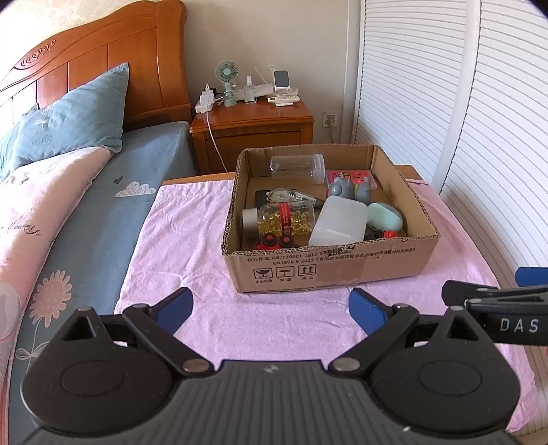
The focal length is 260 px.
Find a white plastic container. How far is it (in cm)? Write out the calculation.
Position in the image: (341, 223)
Edge pixels: (317, 219), (364, 230)
Apparent size = sqrt((364 - 317)^2 + (230 - 219)^2) = 48 px
True size ≈ 6.2 cm
Distance = focal length * true size / apparent size = 260 * 6.2 / 48 = 33.6 cm
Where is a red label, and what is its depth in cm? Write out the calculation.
Position in the image: (284, 206)
Edge pixels: (283, 202), (287, 235)
Apparent size = sqrt((287 - 283)^2 + (235 - 202)^2) = 33 px
True size ≈ 4.2 cm
Distance = focal length * true size / apparent size = 260 * 4.2 / 33 = 33.1 cm
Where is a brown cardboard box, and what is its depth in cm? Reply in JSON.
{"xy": [303, 268], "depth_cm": 27.4}
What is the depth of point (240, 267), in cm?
26.9
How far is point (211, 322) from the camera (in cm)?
28.5
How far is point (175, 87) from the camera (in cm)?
91.4
